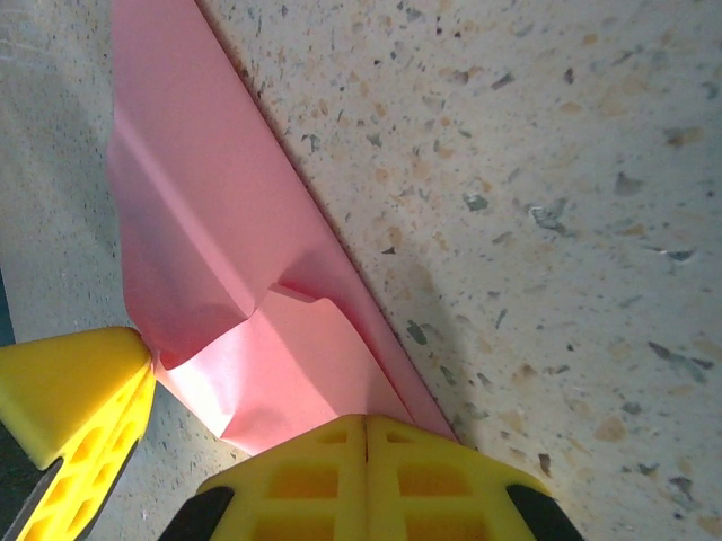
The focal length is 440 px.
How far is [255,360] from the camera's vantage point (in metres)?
0.115

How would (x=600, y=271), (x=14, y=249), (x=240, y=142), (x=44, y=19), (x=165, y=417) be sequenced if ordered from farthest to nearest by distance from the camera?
(x=14, y=249) → (x=44, y=19) → (x=165, y=417) → (x=240, y=142) → (x=600, y=271)

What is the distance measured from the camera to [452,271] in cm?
7.5

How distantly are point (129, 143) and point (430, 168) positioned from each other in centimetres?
12.0

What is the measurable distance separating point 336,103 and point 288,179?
2.1cm

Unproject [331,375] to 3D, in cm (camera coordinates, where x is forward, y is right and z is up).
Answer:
(9.6, -0.7, -2.2)

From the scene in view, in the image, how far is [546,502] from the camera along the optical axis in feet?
0.194

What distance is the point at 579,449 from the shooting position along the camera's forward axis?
64 mm

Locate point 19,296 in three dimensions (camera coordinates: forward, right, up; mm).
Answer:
(395, -310, -20)

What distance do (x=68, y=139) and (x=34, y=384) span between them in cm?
15.8

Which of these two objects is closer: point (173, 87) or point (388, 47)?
point (388, 47)

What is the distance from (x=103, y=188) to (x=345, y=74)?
0.153 meters

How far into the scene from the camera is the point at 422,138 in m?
0.075

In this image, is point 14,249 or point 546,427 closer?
point 546,427

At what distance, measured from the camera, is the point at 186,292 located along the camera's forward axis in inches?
5.36

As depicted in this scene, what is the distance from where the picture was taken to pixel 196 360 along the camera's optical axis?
5.19 inches

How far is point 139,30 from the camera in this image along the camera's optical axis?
132mm

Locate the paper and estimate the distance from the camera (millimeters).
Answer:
(216, 259), 121 millimeters
